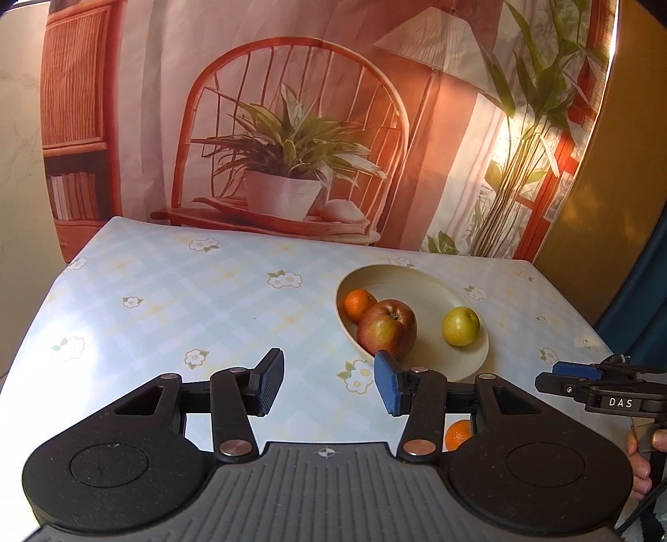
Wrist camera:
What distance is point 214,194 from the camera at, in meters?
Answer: 0.54
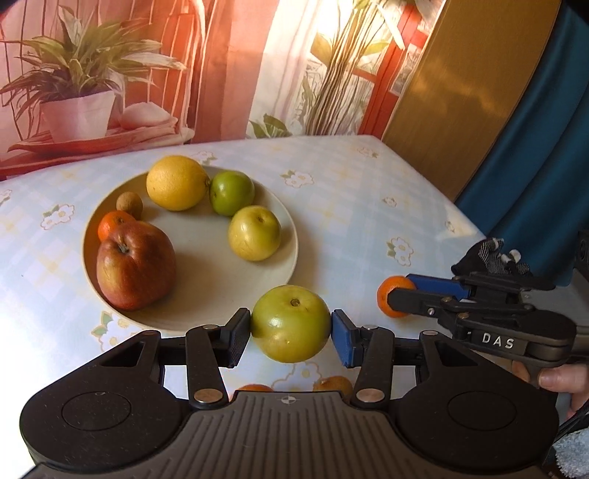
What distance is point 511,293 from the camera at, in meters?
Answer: 0.17
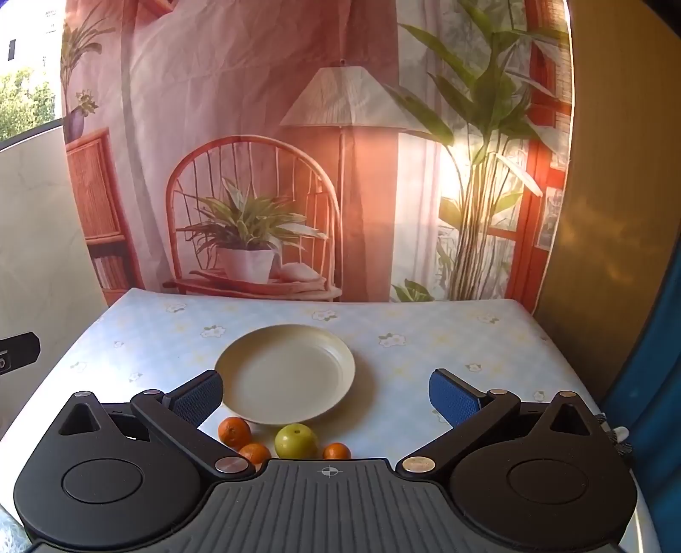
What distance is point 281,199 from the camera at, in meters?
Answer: 0.62
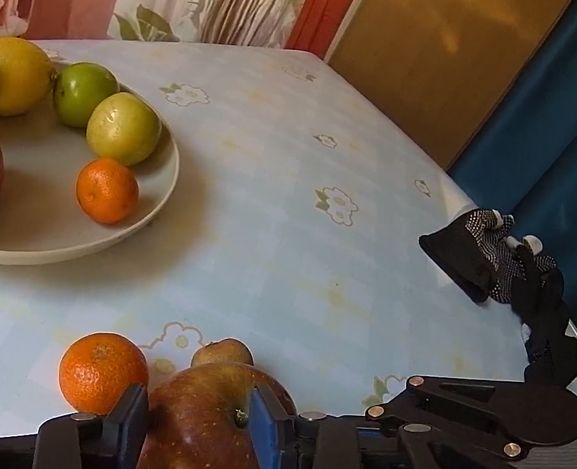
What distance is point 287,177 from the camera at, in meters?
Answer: 0.38
